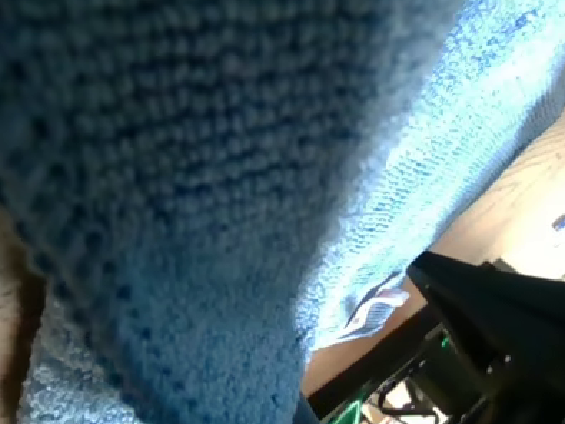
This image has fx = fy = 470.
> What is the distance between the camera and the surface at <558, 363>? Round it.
Looks like 20 centimeters.
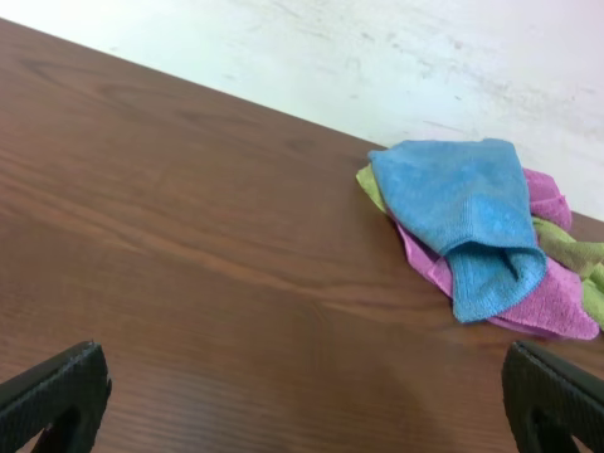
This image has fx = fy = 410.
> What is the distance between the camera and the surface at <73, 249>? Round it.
Looks like 30 centimeters.
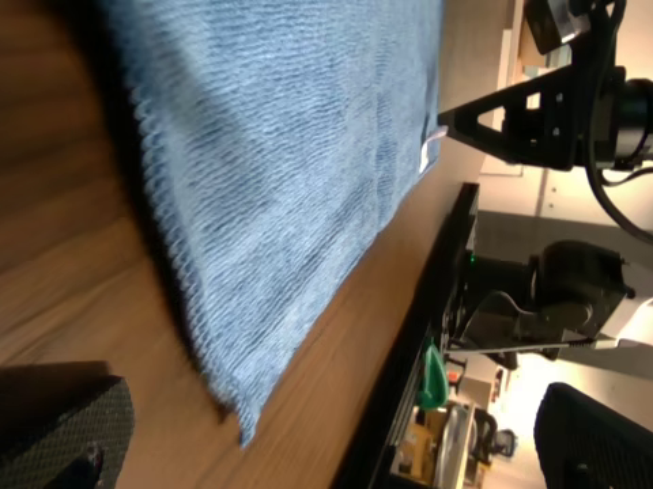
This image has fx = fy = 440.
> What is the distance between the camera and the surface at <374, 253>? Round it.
Looks like 26 centimeters.
